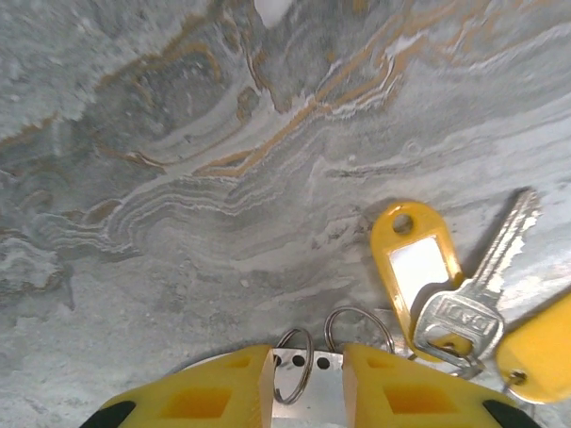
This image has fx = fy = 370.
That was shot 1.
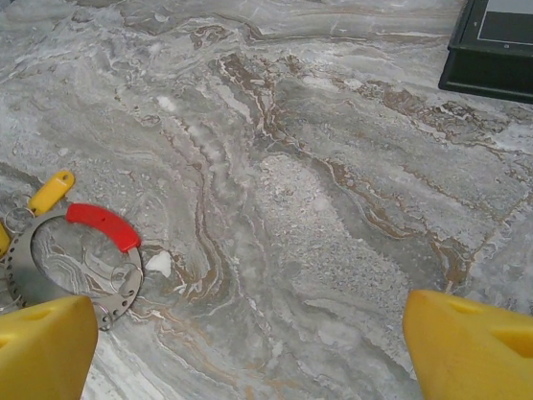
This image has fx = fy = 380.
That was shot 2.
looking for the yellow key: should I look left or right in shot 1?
Right.
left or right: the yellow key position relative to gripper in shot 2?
Left.
